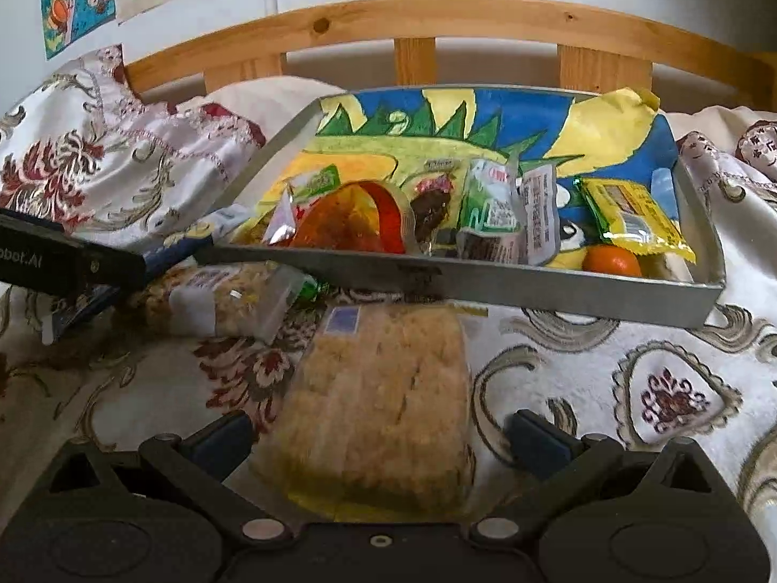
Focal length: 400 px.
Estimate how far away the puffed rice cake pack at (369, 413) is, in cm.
15.4
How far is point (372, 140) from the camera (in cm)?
36.3
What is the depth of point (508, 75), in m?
0.385
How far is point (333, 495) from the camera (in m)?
0.128
